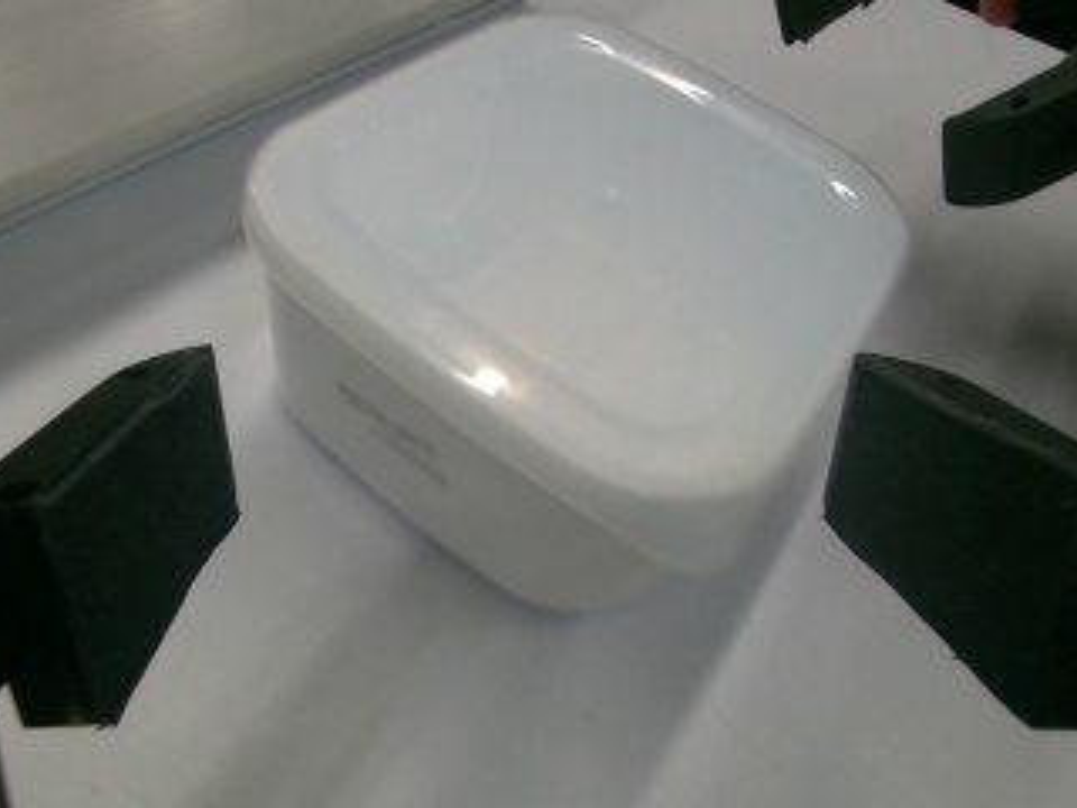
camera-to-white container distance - 5.3 inches
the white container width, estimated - 4.3 inches
